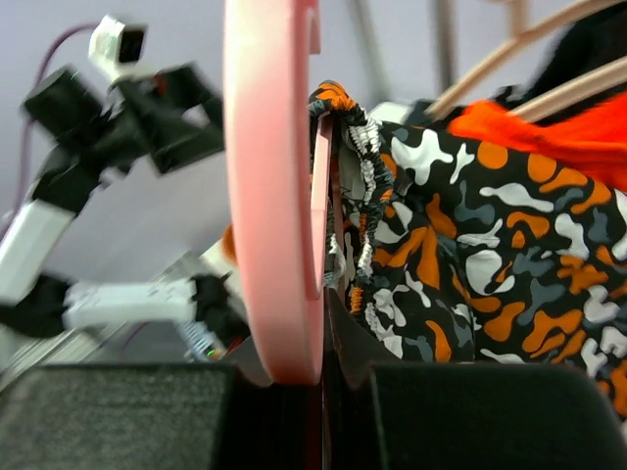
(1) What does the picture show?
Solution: A pink plastic piece is close to the camera above dark gripper jaws, with camouflage-patterned fabric beside it and a black and white robot arm blurred behind.
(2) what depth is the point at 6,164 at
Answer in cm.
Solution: I'd say 68.1 cm.
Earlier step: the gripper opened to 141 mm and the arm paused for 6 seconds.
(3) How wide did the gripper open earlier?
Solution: The gripper opened to 141 mm.
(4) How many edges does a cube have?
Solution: A cube has 12 edges.
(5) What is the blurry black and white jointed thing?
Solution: It is a robot arm.
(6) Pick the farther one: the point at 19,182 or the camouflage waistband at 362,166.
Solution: I'd go with the point at 19,182.
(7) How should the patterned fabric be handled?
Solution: Pinch an edge and pull gently.
